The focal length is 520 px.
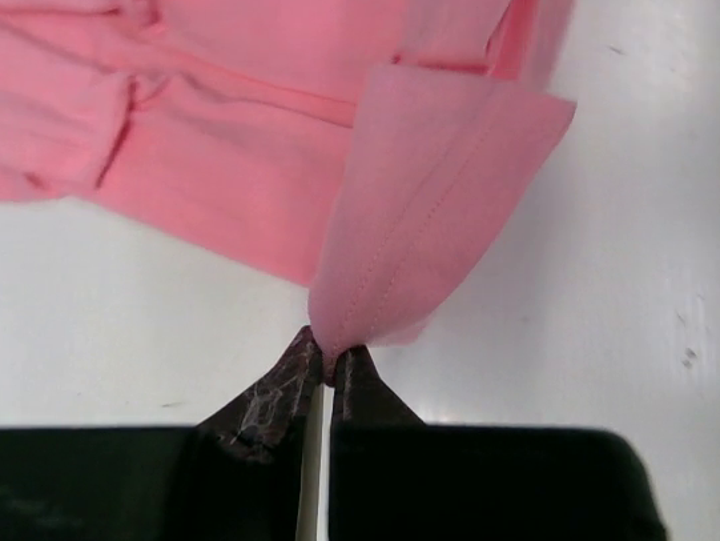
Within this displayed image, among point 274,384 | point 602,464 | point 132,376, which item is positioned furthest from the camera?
point 132,376

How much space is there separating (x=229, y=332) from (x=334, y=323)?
19.0cm

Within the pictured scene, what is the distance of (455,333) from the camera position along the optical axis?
0.29 meters

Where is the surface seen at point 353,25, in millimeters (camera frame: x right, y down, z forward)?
(-4, -137, 297)

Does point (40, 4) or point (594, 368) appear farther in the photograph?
point (40, 4)

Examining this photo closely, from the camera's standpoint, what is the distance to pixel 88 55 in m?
0.34

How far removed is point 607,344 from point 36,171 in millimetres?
364

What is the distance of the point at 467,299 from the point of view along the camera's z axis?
0.29 m

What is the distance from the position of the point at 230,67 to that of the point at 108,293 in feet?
0.53

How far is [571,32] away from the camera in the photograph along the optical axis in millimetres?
282

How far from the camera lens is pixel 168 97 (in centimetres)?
32.6

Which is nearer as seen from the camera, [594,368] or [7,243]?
[594,368]

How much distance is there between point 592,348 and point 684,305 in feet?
0.17

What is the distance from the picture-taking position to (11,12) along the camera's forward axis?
355mm

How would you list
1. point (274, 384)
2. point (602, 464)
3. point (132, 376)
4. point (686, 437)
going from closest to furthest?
point (602, 464) < point (274, 384) < point (686, 437) < point (132, 376)

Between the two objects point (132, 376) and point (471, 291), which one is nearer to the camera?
point (471, 291)

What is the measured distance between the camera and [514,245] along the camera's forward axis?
28.5 cm

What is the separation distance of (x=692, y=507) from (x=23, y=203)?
1.450 feet

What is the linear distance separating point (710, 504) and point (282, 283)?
256mm

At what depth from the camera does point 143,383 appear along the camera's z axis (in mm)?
328

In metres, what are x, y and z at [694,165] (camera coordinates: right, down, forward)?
(0.171, -0.053, 0.269)

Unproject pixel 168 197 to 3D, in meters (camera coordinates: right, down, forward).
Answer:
(-0.119, -0.045, 0.323)

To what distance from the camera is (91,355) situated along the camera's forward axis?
13.24 inches
